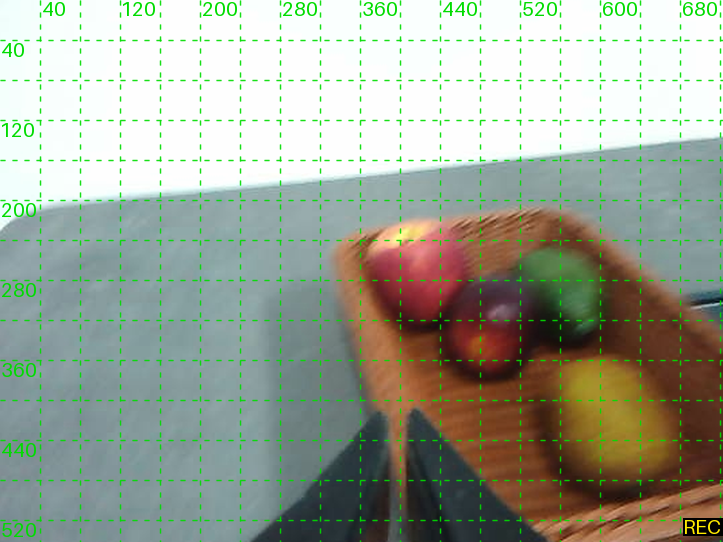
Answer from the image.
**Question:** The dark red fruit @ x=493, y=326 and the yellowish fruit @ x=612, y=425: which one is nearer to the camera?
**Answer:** The yellowish fruit, I think.

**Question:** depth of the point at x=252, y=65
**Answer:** 26.6 in from the camera.

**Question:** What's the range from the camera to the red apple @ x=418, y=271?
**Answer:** Looks like 15.7 in.

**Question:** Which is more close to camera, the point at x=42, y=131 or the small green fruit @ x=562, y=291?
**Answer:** The small green fruit @ x=562, y=291 is in front.

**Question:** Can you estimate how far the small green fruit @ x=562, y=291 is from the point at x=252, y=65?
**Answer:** Somewhere around 17.7 in.

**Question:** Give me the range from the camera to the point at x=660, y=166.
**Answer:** Somewhere near 28.5 in.

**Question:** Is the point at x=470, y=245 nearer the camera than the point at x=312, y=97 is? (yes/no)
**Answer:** Yes

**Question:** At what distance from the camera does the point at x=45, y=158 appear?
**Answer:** Approximately 27.1 in.

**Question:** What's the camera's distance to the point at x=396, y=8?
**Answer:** The camera is 26.4 in from the point at x=396, y=8.

